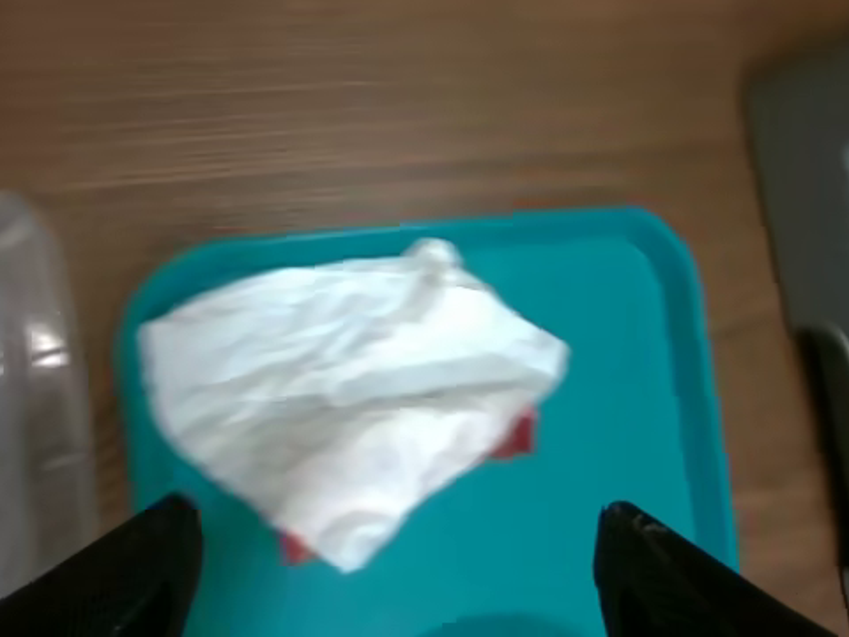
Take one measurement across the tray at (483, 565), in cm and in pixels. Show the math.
Real size ~ 30.7 cm
Opposite edges: (131, 463), (717, 409)
Apparent size = sqrt((717 - 131)**2 + (463 - 409)**2) = 588 px
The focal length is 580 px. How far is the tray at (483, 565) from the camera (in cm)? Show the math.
Distance = focal length * real size / apparent size = 580 * 30.7 / 588 = 30.3 cm
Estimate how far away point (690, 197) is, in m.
0.350
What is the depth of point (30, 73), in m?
0.262
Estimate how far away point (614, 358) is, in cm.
32.5
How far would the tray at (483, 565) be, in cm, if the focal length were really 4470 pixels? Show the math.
Distance = focal length * real size / apparent size = 4470 * 30.7 / 588 = 233.4 cm
